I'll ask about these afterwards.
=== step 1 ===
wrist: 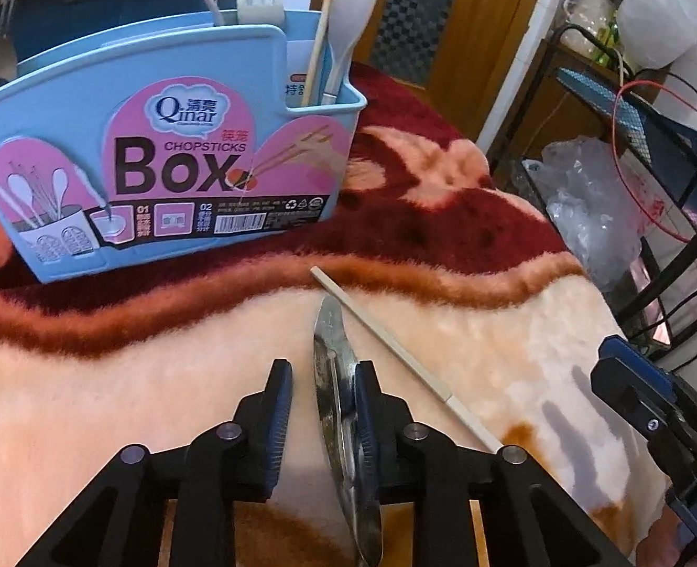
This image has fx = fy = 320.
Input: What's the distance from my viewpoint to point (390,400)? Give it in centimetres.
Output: It's 9.5 centimeters away.
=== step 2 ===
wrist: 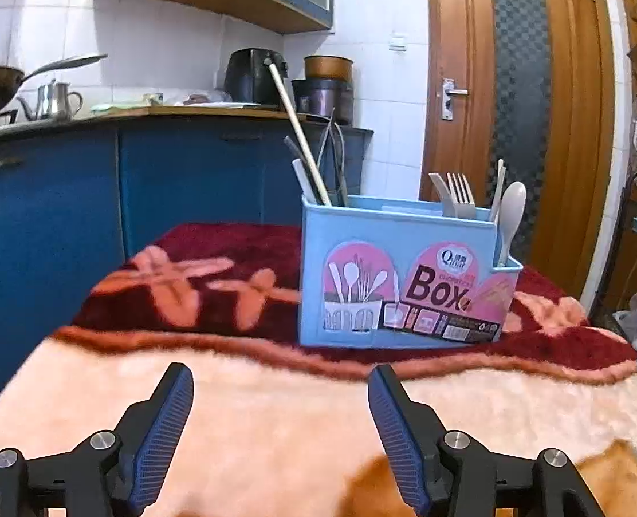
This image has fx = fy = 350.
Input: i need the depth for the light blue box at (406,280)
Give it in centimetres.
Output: The depth is 25.3 centimeters.
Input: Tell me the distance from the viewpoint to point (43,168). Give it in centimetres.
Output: The depth is 46.7 centimeters.
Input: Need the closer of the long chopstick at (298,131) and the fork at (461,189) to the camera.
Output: The long chopstick is closer.
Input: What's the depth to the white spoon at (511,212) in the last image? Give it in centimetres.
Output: Roughly 28.9 centimeters.
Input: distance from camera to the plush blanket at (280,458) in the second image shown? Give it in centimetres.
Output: Its depth is about 16.0 centimeters.
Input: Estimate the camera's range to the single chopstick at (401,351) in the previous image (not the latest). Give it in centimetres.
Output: It's about 14.1 centimeters away.
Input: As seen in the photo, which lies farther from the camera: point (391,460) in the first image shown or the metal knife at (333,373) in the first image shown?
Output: It's the metal knife at (333,373) in the first image shown.
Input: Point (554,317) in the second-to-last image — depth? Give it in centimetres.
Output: Somewhere near 17.9 centimeters.
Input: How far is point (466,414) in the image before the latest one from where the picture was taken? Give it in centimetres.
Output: Roughly 13.0 centimeters from the viewpoint.
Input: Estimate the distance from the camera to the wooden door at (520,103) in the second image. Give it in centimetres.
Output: Depth: 119.9 centimeters.
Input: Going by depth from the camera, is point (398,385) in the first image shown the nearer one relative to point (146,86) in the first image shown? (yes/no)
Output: No.
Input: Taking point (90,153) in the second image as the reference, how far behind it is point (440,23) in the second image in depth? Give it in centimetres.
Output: Close to 65.9 centimeters.
